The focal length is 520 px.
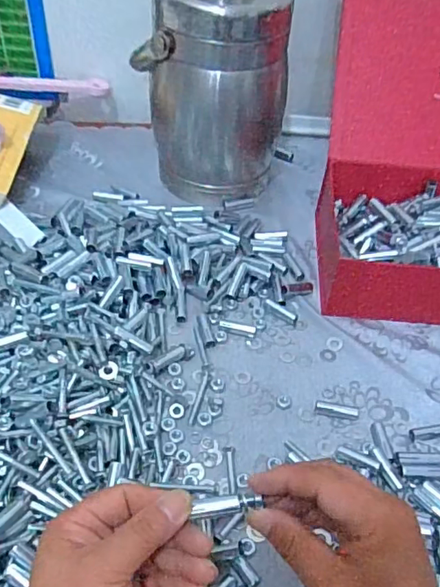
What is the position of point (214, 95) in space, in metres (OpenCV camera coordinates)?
(-0.005, -0.216, 0.628)

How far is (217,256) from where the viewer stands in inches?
23.44

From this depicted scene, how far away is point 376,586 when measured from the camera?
246 millimetres

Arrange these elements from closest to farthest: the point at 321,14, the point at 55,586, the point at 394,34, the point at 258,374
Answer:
1. the point at 55,586
2. the point at 258,374
3. the point at 394,34
4. the point at 321,14

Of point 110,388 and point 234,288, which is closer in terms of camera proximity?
point 110,388

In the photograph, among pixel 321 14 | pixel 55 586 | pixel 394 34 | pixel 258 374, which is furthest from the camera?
pixel 321 14

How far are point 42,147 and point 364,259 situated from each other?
46.6 cm

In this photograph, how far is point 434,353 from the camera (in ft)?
1.729

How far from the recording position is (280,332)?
53.7 cm

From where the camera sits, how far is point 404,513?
26.0 centimetres

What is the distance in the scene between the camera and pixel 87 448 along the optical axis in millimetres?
418

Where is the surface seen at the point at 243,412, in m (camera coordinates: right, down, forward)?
(0.021, 0.110, 0.462)

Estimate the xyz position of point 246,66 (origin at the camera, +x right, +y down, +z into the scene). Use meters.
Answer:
(0.029, -0.240, 0.611)

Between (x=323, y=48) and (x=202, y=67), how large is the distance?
27.7 centimetres

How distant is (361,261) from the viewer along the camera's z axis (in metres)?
0.555

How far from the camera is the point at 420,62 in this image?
649 mm

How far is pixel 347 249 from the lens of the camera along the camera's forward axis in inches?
22.88

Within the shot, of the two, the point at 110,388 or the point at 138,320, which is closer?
the point at 110,388

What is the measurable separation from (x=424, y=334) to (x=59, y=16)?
2.023 ft

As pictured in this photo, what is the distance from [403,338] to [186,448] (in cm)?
25.8

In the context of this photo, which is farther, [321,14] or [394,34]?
[321,14]

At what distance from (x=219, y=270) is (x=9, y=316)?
0.729 ft

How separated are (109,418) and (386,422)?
0.250 m
